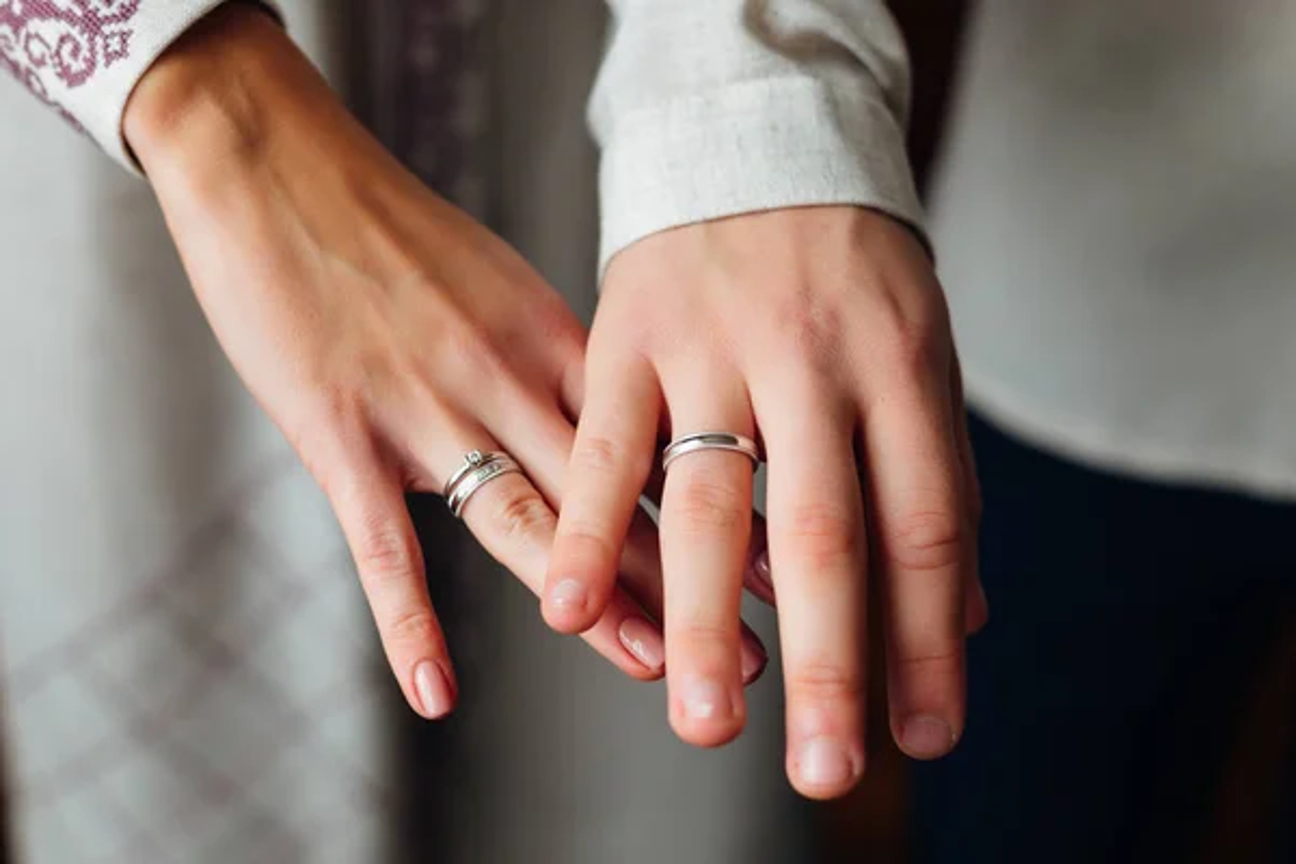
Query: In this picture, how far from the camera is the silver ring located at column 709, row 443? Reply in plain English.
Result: It's roughly 0.389 m from the lens.
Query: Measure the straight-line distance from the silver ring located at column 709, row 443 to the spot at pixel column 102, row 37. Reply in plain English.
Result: Estimated: 0.162 m.
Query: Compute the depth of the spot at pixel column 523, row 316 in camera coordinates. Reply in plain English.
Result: About 0.432 m from the camera.
